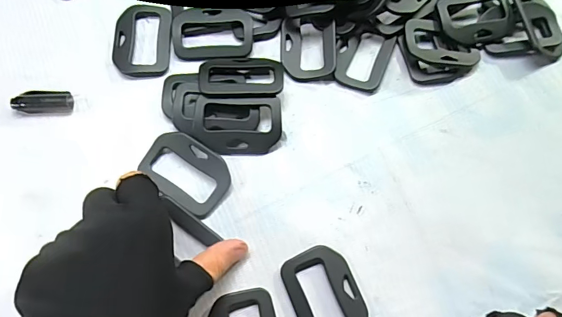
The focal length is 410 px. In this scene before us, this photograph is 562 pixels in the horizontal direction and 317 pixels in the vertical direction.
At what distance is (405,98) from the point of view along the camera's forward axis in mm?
307

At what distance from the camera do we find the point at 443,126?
11.83 inches

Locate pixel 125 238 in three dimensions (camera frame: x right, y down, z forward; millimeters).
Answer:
(-70, 36, 186)

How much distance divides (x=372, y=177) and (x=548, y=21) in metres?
0.197

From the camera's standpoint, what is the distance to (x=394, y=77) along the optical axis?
0.313 metres

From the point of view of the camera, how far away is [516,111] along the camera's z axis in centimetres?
30.5

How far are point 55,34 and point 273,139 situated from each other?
0.190 meters

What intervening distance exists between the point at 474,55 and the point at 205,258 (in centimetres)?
25.0

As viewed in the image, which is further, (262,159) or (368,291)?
(262,159)

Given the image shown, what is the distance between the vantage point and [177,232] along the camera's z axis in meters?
0.265

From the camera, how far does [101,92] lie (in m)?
0.302

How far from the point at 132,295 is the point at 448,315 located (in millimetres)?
190

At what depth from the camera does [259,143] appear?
0.939ft

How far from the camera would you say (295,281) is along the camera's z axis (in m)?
0.256

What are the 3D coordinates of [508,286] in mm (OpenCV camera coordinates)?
(144, 81, 260)

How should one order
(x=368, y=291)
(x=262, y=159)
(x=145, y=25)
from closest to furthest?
(x=368, y=291), (x=262, y=159), (x=145, y=25)

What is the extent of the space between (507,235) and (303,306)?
0.143 m

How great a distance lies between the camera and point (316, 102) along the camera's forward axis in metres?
0.305

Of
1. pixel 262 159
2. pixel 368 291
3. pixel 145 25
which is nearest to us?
pixel 368 291

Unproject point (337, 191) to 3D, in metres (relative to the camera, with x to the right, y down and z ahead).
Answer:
(0.039, 0.022, 0.281)

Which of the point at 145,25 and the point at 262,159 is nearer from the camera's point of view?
the point at 262,159

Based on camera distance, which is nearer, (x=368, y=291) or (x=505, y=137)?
(x=368, y=291)

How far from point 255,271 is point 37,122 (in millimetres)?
186
